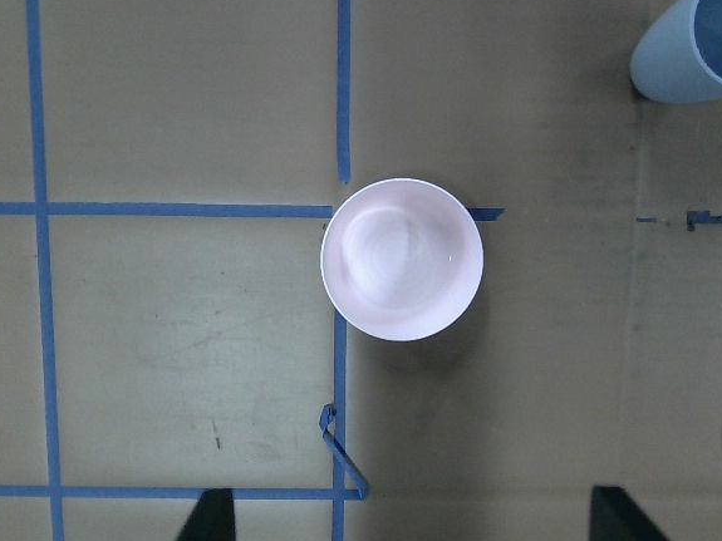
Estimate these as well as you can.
Where along the depth axis is the spot at (247, 288), counting from the camera?
=> about 18.7 inches
What distance separates the spot at (274, 146) from the camera?
=> about 18.2 inches
From this vantage point, how far off is the spot at (629, 418)?
=> about 19.0 inches
Tell me how far into the scene the spot at (330, 153) sits, measured from the camera.
=> about 18.2 inches
I want to know how far the spot at (530, 229) is from the camera.
=> about 18.4 inches
Looking at this photo, what's the depth of the spot at (299, 162)?
=> about 18.2 inches
depth from camera for the spot at (142, 160)
=> about 18.3 inches
How far off is the spot at (530, 229) from the spot at (274, 146)?
=> about 8.5 inches
